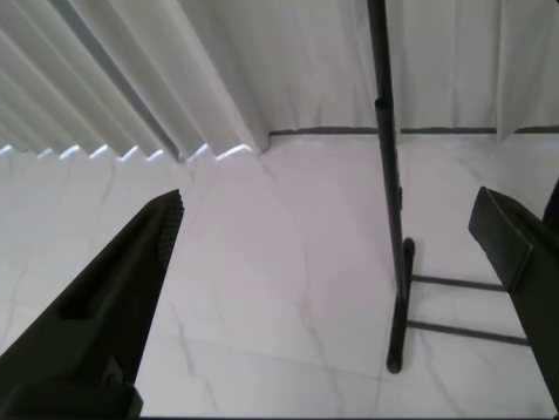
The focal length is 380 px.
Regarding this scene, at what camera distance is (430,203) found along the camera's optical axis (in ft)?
4.148

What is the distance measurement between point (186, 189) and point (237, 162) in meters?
0.240

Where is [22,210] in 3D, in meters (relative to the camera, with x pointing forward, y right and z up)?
(1.865, -1.223, -0.003)

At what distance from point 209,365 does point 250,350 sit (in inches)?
5.29

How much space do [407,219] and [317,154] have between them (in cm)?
47.3

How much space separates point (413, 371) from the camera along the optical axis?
3.248 ft

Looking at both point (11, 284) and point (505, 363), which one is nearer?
point (505, 363)

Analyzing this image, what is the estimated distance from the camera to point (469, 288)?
106.9 centimetres

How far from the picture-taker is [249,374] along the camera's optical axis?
3.653ft

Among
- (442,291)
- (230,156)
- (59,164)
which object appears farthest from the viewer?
(59,164)

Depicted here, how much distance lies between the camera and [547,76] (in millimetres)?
1165

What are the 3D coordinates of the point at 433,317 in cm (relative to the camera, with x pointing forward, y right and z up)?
(105.5, 43.4, -30.3)

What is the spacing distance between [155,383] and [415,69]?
4.315 ft

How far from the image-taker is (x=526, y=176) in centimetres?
121.5

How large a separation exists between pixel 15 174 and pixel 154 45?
127.2 centimetres

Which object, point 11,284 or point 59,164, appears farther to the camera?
point 59,164

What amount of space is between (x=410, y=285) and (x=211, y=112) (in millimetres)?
993

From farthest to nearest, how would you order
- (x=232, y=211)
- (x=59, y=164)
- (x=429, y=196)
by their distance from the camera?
(x=59, y=164), (x=232, y=211), (x=429, y=196)

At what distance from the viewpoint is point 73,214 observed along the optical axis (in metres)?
1.748

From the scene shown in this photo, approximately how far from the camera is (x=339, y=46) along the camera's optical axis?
1264 mm

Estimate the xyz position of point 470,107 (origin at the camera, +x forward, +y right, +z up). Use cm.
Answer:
(131.5, 67.7, 36.3)

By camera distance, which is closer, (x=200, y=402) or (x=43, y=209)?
(x=200, y=402)

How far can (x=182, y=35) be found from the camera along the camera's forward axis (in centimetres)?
127.5
